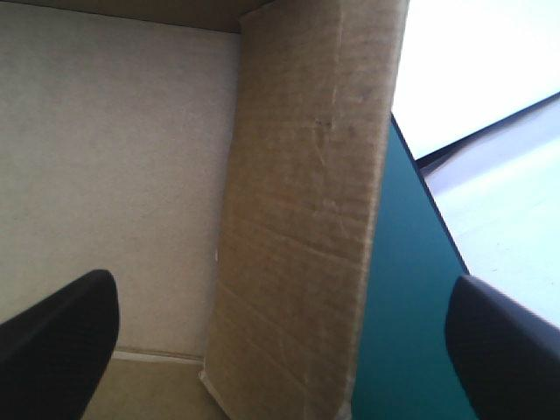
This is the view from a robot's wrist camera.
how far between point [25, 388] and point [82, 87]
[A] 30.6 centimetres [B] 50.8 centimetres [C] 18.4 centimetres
C
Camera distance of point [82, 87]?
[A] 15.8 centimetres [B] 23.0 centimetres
B
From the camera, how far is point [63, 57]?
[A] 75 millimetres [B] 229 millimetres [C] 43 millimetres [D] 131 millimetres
B
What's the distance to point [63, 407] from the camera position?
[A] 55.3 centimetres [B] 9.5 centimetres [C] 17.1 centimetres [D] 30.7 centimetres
B
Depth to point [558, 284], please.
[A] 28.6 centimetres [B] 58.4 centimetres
A
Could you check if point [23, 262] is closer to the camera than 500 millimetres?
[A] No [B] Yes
B
